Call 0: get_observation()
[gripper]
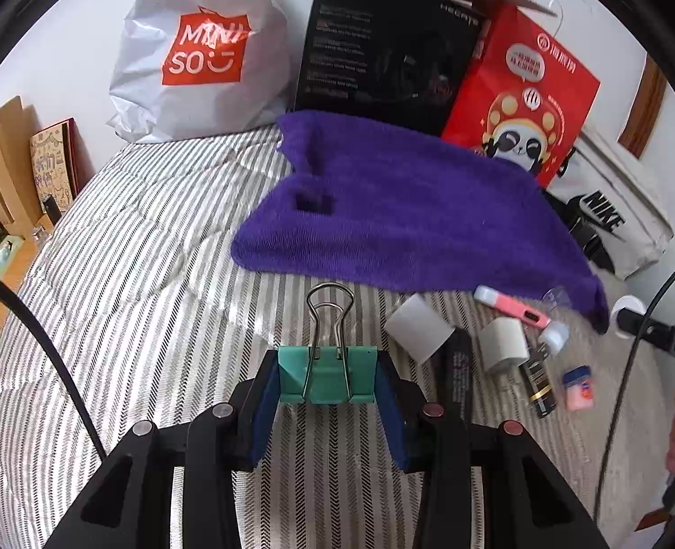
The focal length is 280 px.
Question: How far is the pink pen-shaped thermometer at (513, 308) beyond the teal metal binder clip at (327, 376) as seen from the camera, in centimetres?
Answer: 7.4

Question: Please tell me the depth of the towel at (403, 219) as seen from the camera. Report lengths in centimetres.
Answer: 22.9

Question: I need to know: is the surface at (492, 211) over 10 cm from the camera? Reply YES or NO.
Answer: YES

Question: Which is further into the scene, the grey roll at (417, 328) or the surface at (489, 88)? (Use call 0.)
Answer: surface at (489, 88)

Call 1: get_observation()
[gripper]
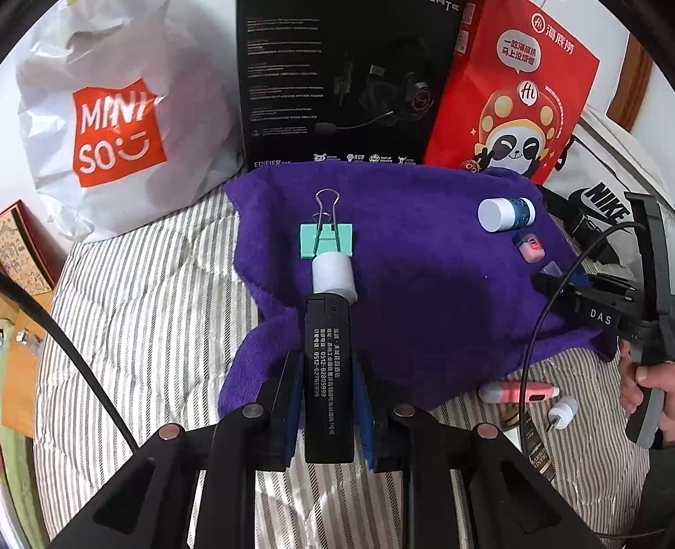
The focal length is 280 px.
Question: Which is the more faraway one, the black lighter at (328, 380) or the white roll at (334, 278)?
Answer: white roll

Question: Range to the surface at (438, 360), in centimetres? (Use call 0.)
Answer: 15.6

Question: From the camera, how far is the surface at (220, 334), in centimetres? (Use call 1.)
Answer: 18.1

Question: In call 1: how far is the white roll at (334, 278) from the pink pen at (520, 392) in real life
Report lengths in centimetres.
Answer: 16.4

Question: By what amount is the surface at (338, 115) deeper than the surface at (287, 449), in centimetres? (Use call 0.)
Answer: 17.4

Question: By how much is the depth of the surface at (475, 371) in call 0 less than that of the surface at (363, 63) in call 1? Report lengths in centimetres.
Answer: 4.6

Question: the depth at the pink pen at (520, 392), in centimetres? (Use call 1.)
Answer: 15.8

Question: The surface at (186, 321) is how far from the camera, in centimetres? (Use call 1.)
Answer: 18.3

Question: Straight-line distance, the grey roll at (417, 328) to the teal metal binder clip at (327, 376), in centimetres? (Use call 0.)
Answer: 6.0

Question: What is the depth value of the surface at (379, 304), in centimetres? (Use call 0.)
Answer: 17.4

